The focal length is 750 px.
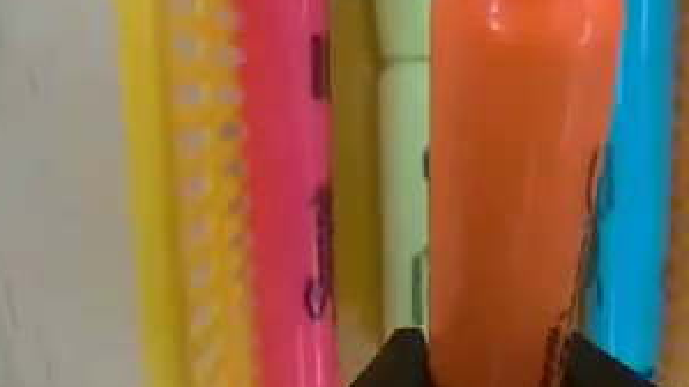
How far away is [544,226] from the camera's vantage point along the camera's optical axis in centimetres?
7.0

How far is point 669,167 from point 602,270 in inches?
0.99

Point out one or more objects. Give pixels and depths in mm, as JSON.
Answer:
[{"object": "yellow bin", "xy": [148, 155], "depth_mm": 105}, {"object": "orange marker", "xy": [517, 155], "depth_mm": 66}]

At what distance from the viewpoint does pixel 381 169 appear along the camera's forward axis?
0.150 m

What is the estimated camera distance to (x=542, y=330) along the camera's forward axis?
7.8 centimetres

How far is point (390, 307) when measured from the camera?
151 mm

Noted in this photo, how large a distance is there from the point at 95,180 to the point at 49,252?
0.059 feet

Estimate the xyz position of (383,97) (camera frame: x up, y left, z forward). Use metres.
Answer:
(0.018, -0.008, 0.146)

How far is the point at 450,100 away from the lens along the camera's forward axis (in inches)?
2.67

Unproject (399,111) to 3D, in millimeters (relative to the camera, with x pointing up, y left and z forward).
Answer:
(16, -11, 144)

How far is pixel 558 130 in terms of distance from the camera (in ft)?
0.213

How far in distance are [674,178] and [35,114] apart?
0.134 m

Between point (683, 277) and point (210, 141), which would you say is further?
point (683, 277)

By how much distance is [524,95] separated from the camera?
6.4 cm

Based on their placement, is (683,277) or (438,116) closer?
(438,116)

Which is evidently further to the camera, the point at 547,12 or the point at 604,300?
the point at 604,300

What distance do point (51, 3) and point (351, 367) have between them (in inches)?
3.75

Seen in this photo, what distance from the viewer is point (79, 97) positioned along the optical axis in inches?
6.23
